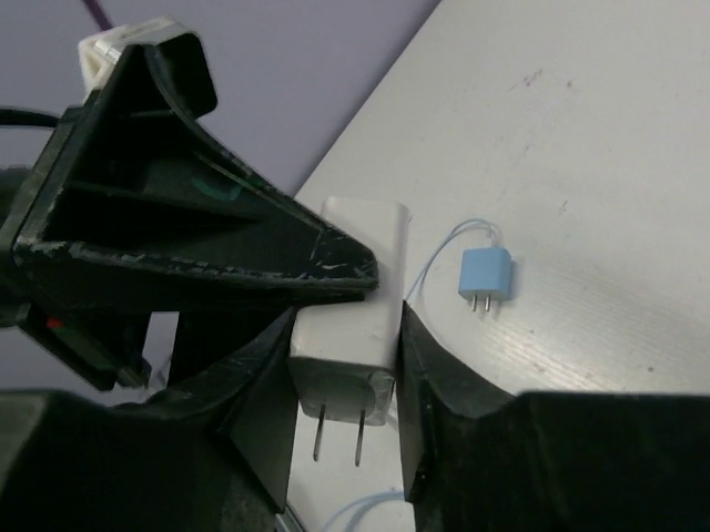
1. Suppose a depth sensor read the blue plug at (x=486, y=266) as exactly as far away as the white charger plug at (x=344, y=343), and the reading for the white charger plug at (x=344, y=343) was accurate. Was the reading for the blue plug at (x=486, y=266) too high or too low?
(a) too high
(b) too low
b
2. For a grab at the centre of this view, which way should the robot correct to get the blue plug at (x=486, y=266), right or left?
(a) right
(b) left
a
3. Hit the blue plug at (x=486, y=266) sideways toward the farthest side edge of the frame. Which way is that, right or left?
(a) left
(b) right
a
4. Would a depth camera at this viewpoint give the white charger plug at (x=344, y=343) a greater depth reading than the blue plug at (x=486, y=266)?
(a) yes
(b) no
b
